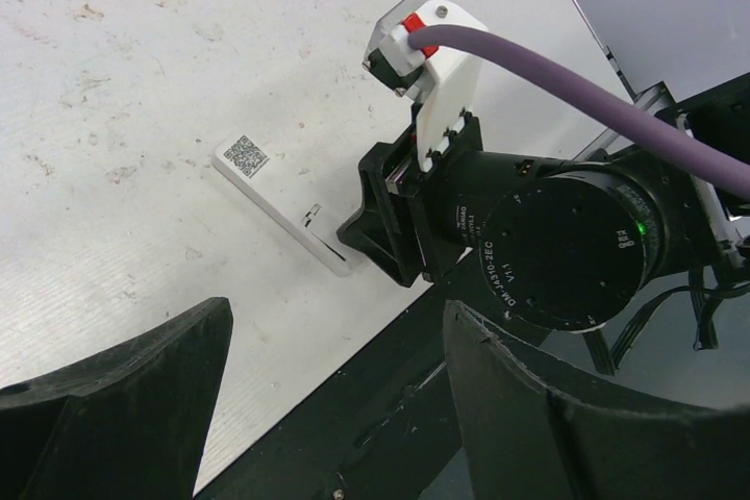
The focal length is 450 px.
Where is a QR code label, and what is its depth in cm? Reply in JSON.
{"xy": [245, 155], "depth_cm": 36.2}
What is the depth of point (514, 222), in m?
0.164
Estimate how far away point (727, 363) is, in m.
0.623
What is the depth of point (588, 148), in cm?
58.1
